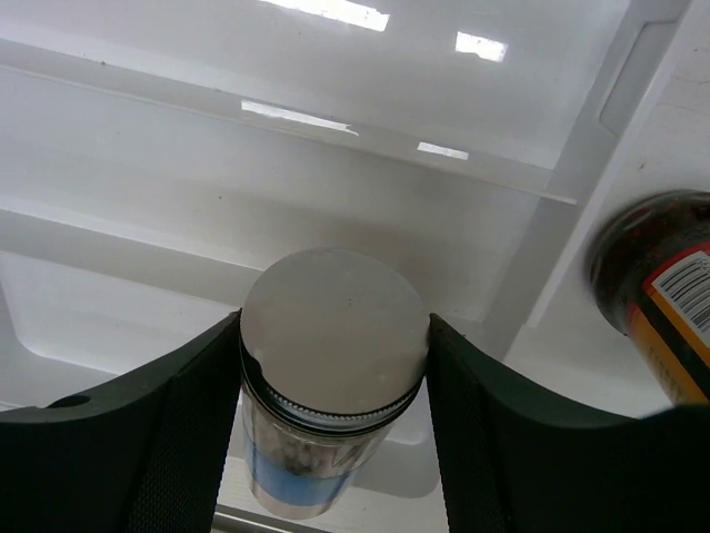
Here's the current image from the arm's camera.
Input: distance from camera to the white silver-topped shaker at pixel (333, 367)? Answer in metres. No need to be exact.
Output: Around 0.12 m.
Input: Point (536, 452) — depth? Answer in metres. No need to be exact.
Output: Around 0.06 m.
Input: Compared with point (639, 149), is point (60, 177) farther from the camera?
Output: Yes.
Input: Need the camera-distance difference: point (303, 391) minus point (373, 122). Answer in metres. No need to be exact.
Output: Around -0.06 m.
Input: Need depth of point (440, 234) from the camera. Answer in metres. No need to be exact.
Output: Around 0.19 m.
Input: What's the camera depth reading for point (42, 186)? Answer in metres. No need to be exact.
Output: Around 0.21 m.
